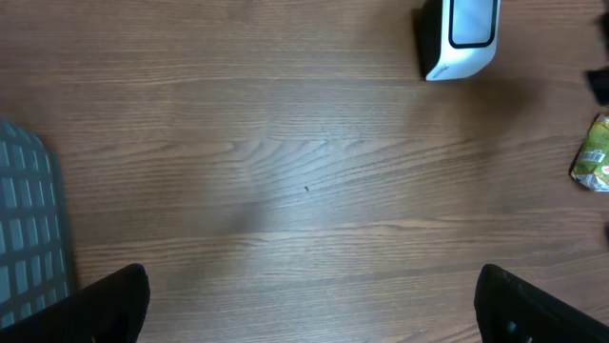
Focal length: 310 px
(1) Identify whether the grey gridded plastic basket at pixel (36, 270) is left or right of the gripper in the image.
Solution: Left.
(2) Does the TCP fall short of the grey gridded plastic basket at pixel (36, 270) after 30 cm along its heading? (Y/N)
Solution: N.
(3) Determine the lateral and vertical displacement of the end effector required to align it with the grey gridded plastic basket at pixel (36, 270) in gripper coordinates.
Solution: Left: 24.9 cm, down: 13.3 cm.
